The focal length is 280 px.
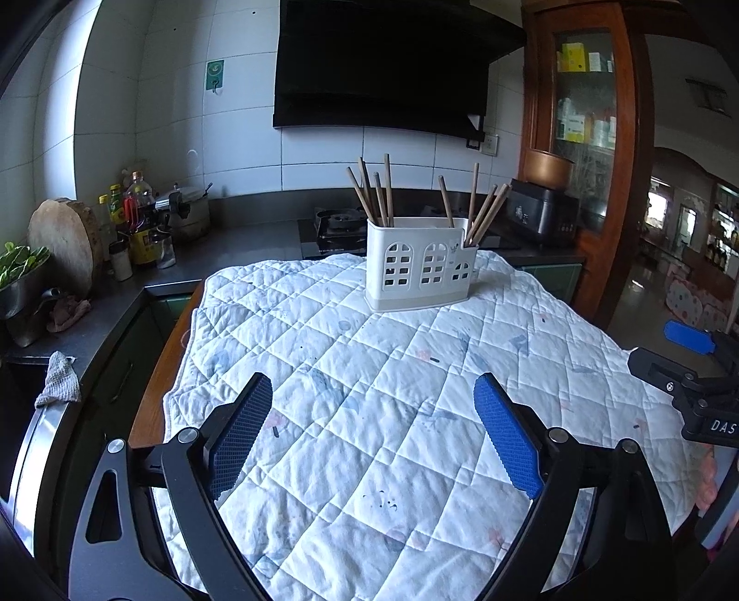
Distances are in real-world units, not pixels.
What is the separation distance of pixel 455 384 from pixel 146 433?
38.5cm

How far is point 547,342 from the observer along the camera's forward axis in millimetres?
404

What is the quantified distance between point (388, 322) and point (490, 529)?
0.33 metres

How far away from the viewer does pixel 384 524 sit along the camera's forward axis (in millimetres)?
180

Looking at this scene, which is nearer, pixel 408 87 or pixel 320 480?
pixel 320 480

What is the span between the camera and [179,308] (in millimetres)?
617

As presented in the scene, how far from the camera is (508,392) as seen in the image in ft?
1.03

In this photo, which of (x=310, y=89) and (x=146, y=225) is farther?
(x=310, y=89)

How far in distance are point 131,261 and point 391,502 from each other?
2.960ft

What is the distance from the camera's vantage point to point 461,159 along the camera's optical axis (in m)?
1.18

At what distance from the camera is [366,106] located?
91.4 centimetres

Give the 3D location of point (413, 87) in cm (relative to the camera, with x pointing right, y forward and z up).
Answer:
(15.8, 88.6, 83.1)

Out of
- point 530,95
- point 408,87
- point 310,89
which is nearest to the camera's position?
point 310,89

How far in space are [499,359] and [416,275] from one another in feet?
0.61

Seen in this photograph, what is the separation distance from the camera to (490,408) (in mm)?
97

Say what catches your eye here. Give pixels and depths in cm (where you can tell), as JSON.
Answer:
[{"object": "white utensil holder", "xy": [421, 264], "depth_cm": 44.5}, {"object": "quilted white cloth", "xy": [392, 392], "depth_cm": 31.7}, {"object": "round chopping board", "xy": [64, 240]}]

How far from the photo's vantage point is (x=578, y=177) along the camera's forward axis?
985mm

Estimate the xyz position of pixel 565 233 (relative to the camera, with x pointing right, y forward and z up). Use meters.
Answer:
(0.783, 0.945, 0.266)
